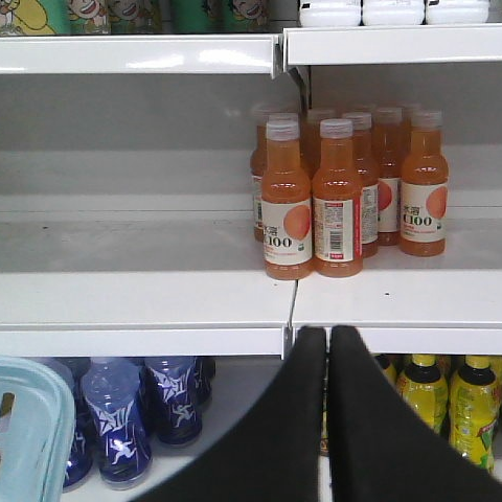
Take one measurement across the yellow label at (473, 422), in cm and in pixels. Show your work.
True span ≈ 5.5 cm
Edge pixels: (451, 421), (495, 423)
Span in pixels = √((495 - 451)² + (423 - 421)²) = 44 px
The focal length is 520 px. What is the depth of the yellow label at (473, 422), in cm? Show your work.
Distance = focal length · true span / span in pixels = 520 · 5.5 / 44 = 65.0 cm
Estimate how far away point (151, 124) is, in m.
0.836
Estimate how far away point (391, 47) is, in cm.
44.8
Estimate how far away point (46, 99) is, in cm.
82.4
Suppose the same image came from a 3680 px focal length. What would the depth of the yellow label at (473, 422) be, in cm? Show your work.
Distance = focal length · true span / span in pixels = 3680 · 5.5 / 44 = 460.0 cm
